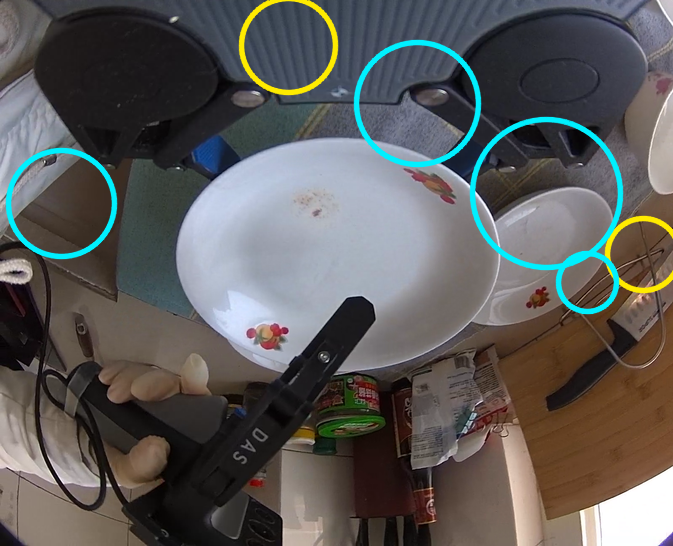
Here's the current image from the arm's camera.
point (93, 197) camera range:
0.26 m
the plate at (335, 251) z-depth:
0.17 m
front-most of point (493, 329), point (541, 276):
point (541, 276)
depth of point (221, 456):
0.10 m
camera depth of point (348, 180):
0.14 m
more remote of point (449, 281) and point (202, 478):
point (449, 281)
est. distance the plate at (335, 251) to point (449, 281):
0.07 m
